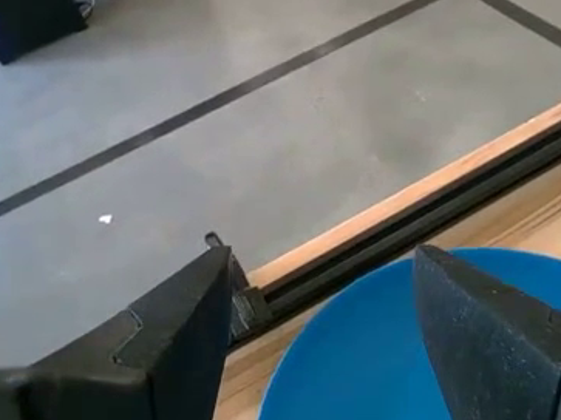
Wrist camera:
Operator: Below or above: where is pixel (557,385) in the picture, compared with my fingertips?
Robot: Below
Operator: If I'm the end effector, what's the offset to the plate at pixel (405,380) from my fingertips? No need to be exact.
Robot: Right: 59 millimeters, down: 147 millimeters, forward: 132 millimeters
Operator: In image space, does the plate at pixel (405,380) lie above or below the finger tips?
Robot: Below
